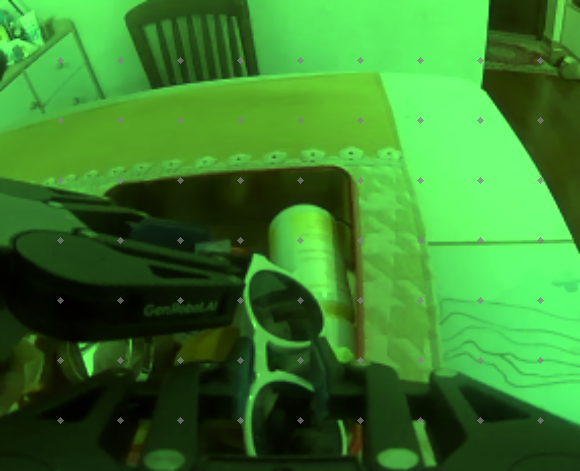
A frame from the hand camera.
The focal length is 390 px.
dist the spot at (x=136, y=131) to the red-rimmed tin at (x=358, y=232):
34.2 cm
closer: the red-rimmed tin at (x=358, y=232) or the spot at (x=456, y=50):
the red-rimmed tin at (x=358, y=232)
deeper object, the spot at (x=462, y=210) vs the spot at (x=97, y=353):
the spot at (x=462, y=210)
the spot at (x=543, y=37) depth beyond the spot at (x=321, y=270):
191.8 cm
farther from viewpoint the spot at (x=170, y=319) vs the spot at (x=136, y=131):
the spot at (x=136, y=131)
